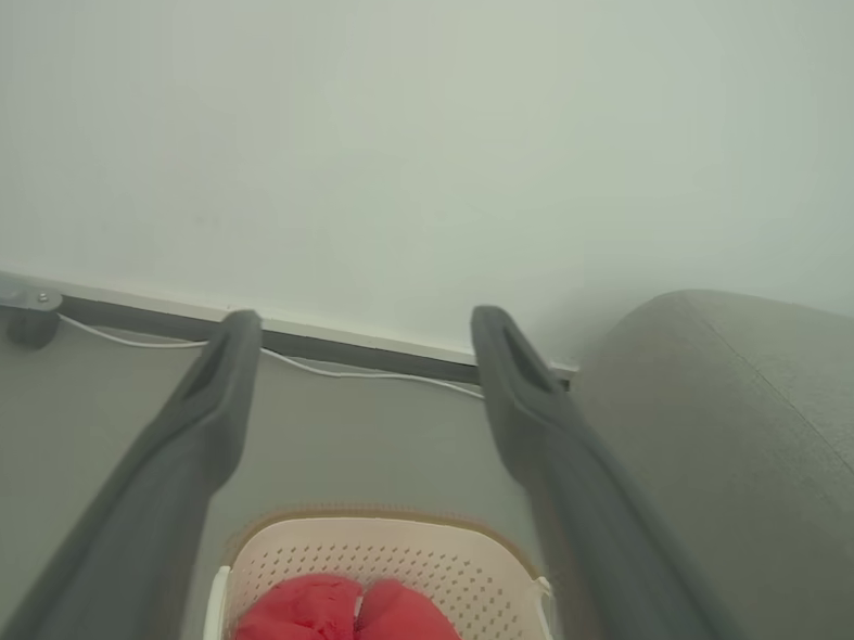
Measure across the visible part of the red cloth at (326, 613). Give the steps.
Real size ≈ 18.4 cm
Opposite edges: (246, 613), (441, 613)
Size in pixels = 441 − 246 = 195 px
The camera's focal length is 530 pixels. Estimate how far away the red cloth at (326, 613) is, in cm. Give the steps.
Distance = focal length × real size ÷ size in pixels = 530 × 18.4 ÷ 195 = 50.0 cm
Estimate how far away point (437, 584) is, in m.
0.542
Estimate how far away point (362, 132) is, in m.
0.668
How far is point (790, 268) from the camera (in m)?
0.857
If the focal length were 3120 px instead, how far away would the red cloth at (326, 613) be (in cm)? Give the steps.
Distance = focal length × real size ÷ size in pixels = 3120 × 18.4 ÷ 195 = 294.4 cm
